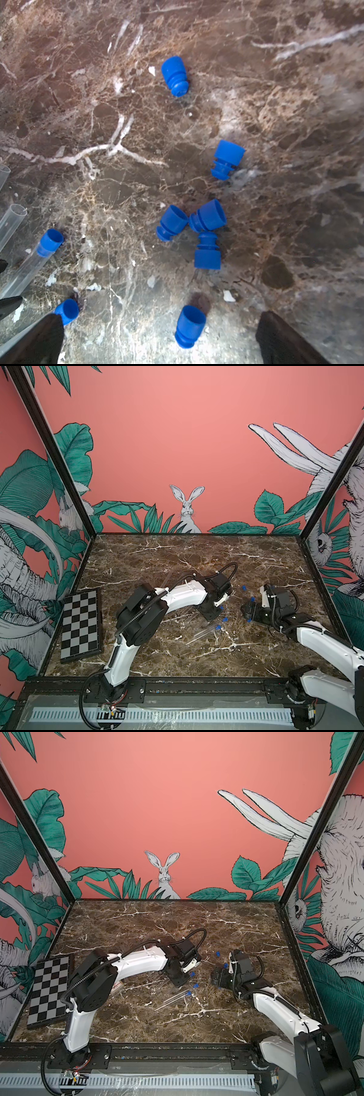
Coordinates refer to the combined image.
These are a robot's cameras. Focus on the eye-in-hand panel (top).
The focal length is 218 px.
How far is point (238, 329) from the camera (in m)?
0.129
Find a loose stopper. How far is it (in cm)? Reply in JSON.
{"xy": [190, 327], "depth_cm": 12.5}
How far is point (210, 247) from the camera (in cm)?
12.8
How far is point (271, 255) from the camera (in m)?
0.125
